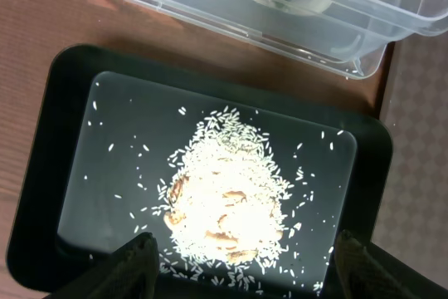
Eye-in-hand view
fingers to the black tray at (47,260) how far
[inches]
That's about 8.6in.
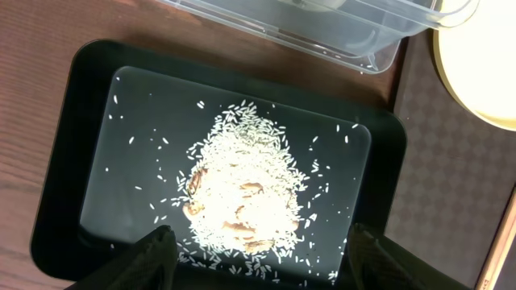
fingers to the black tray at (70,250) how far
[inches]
That's about 8.5in.
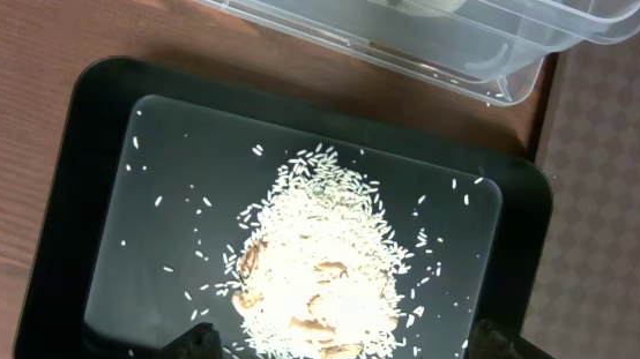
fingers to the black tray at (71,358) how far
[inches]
That's about 8.5in.
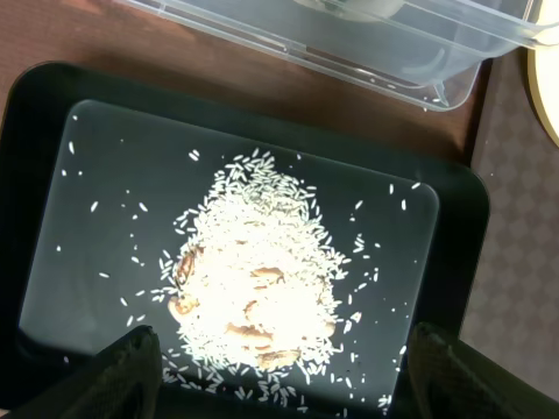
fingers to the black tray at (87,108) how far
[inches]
That's about 8.2in.
